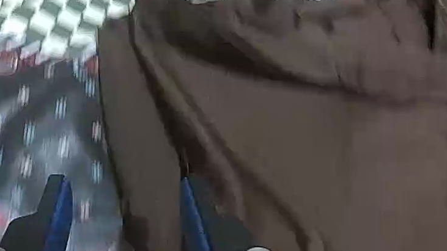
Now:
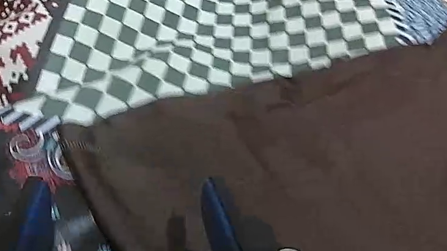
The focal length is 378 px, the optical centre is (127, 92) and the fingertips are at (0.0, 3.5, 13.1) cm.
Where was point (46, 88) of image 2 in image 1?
out of view
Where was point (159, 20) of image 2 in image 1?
out of view
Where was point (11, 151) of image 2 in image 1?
out of view
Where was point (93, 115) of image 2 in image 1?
[26, 24]
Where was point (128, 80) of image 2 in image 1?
[59, 2]
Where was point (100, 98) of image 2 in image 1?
[34, 12]
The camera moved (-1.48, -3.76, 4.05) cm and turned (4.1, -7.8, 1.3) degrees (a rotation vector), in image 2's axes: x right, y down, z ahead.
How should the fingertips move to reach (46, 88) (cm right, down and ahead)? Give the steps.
Same point in image 1: out of view, so can't triangulate
Depth by eye ~ 24.1 cm
Right of the camera = (x - centre x) * depth / focal length = (46 - 127) * 24.1 / 378 = -5.2 cm
Down from the camera = (y - centre y) * depth / focal length = (88 - 92) * 24.1 / 378 = -0.3 cm
From the fingertips = (right, down, depth) - fingertips = (-5.2, -0.3, 24.1) - (0.0, 3.5, 13.1) = (-5.2, -3.8, 11.0) cm
Between the fingers? no
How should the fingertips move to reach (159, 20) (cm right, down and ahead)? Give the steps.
Same point in image 1: out of view, so can't triangulate
Depth by eye ~ 29.4 cm
Right of the camera = (x - centre x) * depth / focal length = (159 - 127) * 29.4 / 378 = 2.5 cm
Down from the camera = (y - centre y) * depth / focal length = (20 - 92) * 29.4 / 378 = -5.6 cm
From the fingertips = (right, down, depth) - fingertips = (2.5, -5.6, 29.4) - (0.0, 3.5, 13.1) = (2.5, -9.1, 16.3) cm
Between the fingers? no
